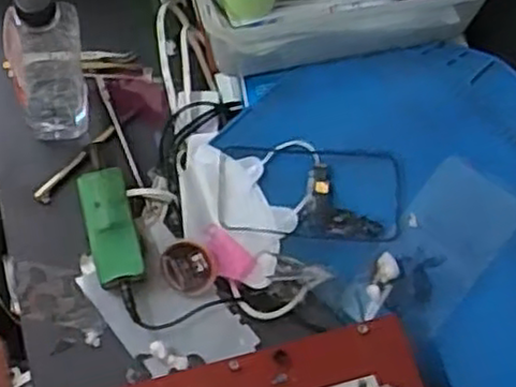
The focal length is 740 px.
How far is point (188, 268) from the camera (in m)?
0.608
